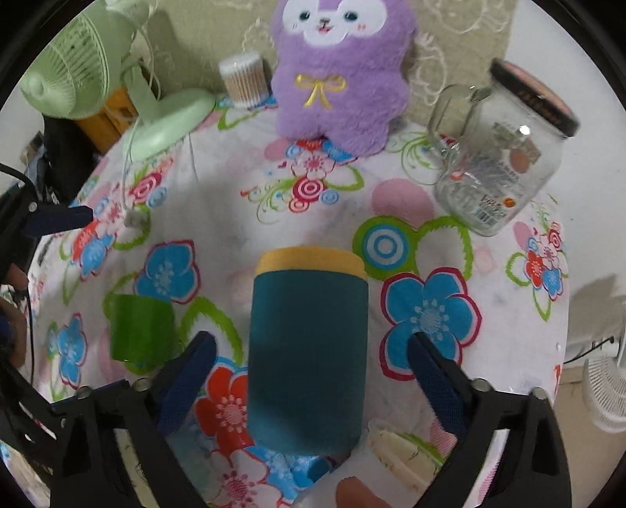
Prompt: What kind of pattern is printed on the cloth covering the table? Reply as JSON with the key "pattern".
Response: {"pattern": "floral"}

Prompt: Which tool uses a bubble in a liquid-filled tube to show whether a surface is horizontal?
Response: A spirit level does this.

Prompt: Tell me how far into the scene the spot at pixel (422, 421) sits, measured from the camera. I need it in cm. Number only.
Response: 13

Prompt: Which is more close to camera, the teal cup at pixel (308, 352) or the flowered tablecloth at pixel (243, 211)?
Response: teal cup

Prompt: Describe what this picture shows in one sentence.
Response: A two-jawed gripper reaches over a table with a patterned cloth, where a teal cylinder, a small green cup, a glass jar mug, a purple plush toy and a green fan are placed.

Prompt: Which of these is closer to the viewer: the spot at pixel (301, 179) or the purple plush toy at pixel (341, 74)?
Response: purple plush toy at pixel (341, 74)

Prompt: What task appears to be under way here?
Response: The gripper seems to be lining up to grasp the teal cylinder with the yellow rim.

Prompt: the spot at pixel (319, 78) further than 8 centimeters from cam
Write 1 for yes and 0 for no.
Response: 1

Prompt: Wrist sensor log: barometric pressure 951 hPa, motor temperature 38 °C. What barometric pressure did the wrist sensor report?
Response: The wrist sensor reported a barometric pressure of 951 hPa.

